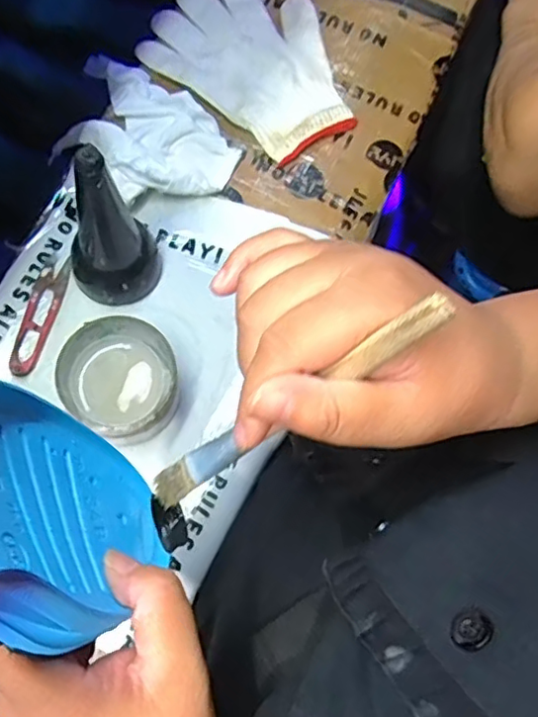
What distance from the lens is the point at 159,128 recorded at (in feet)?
1.72

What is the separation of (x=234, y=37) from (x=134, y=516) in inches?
18.31

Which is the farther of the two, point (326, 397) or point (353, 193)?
point (353, 193)

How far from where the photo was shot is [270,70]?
550 mm

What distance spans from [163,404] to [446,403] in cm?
22.4

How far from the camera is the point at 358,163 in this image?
1.806 ft

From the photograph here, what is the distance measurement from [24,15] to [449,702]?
2.432ft

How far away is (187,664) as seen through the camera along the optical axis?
0.21 m

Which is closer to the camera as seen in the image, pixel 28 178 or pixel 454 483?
pixel 454 483

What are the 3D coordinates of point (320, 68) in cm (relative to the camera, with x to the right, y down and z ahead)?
(4.4, -25.6, 56.6)

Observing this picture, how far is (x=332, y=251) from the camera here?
236mm

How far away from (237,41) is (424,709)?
1.803ft

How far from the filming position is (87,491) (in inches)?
9.57

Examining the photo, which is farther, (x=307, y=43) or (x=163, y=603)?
(x=307, y=43)

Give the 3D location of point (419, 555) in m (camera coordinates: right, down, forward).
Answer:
(0.052, 0.068, 0.209)

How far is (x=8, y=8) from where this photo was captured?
656mm

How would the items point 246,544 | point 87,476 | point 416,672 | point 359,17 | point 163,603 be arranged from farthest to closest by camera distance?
point 359,17
point 246,544
point 87,476
point 163,603
point 416,672

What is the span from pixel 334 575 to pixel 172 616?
6.3 centimetres

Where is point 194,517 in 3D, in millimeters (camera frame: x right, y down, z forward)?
(-55, 117, 431)

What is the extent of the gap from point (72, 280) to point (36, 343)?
0.06 meters

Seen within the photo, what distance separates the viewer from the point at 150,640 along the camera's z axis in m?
0.21

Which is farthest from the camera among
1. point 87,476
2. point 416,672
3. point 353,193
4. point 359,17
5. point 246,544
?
point 359,17

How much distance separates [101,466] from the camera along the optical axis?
255mm
